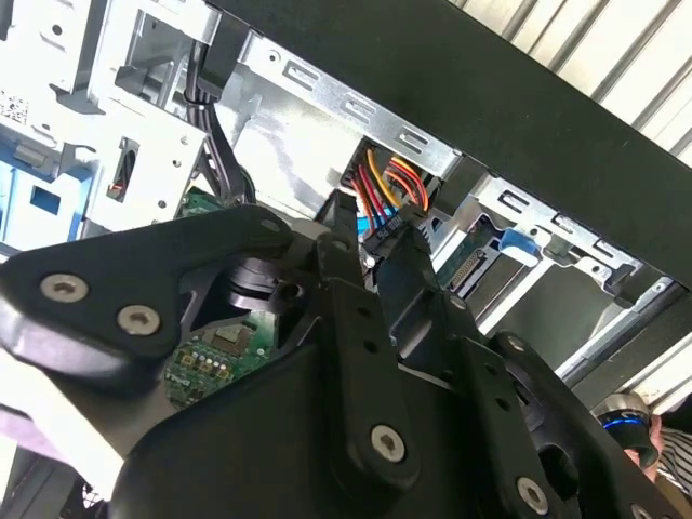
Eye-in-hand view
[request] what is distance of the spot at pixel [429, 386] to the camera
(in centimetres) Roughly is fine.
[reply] 9
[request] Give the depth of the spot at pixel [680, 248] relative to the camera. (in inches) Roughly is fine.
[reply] 6
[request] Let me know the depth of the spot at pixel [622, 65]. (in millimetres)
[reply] 292
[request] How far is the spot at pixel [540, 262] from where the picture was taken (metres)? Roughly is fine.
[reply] 0.19
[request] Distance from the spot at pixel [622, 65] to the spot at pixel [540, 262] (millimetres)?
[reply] 197
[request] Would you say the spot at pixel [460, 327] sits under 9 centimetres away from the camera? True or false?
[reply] False
